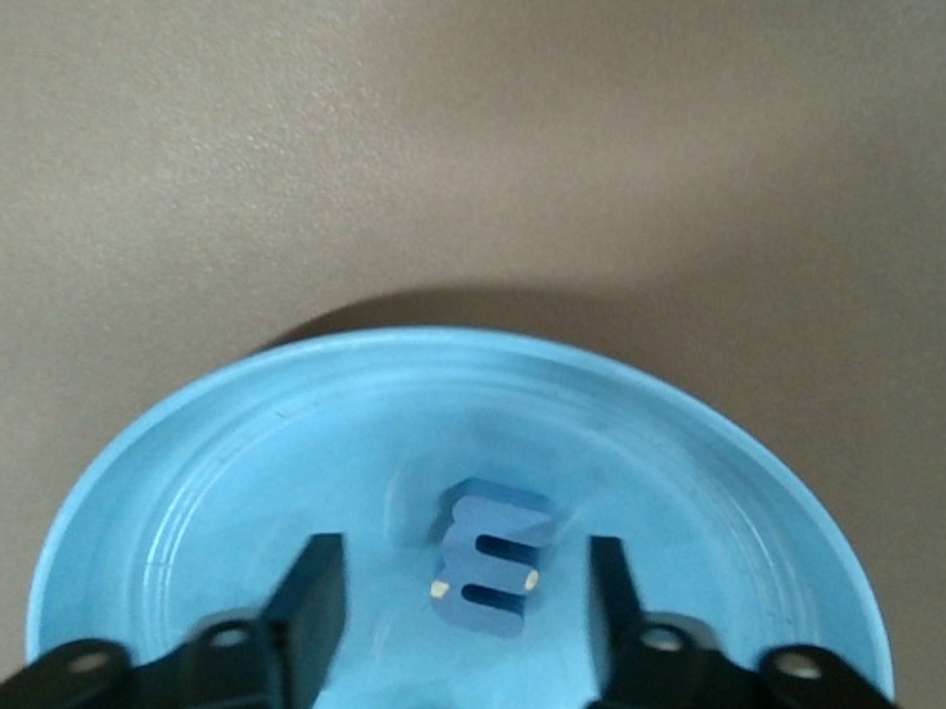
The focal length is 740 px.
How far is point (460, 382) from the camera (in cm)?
16.4
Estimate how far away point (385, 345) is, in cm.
14.7
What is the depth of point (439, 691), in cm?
19.4
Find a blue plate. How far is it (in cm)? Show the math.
Location: (349, 432)
Endpoints: (44, 548), (850, 548)
Apparent span = 850 − 44 = 806 px
Real span ≈ 17.1 cm
Depth = focal length × real span / apparent span = 740 × 17.1 / 806 = 15.7 cm
